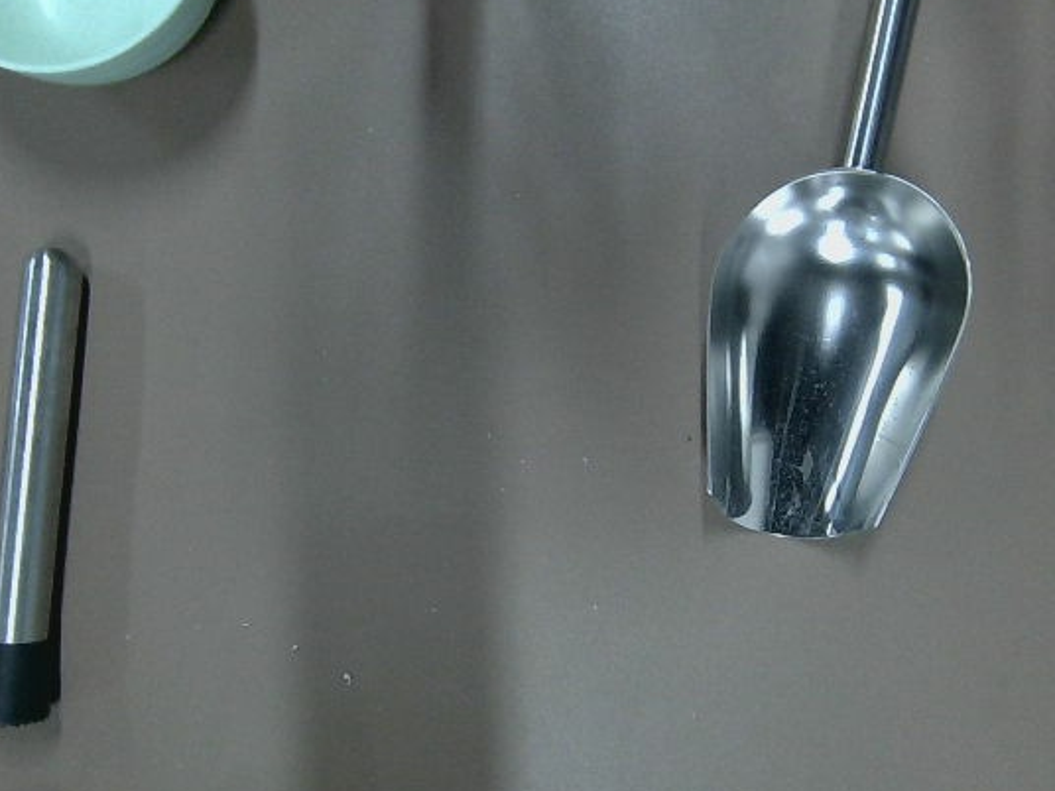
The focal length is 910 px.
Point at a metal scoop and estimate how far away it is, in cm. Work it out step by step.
Location: (841, 284)
Endpoints: (748, 215), (967, 297)
Span in the image = √((967 - 748)² + (297 - 215)²) = 234 px
True span ≈ 8.7 cm
Depth = focal length × true span / span in the image = 910 × 8.7 / 234 = 33.8 cm
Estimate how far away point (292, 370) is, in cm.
40.5
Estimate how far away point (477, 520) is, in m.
0.396
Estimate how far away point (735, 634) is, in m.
0.385
